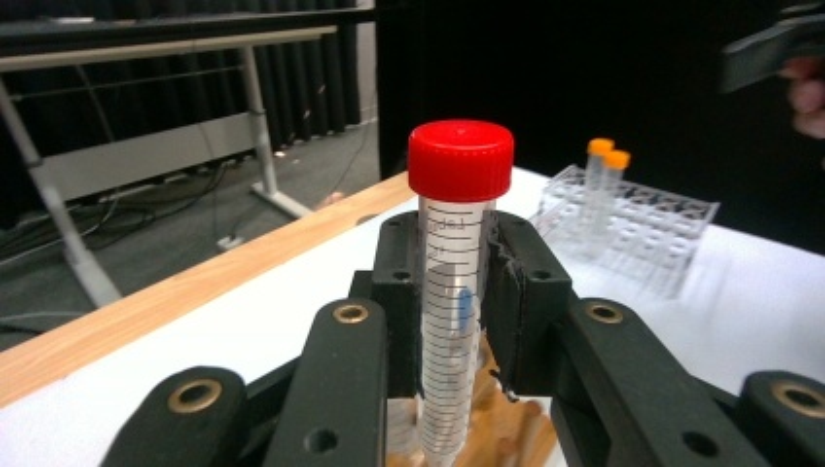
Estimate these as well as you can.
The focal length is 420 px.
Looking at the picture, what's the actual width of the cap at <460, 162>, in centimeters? Best guess: 1.8 cm.
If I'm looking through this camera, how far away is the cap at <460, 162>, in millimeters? Roughly 71 mm.
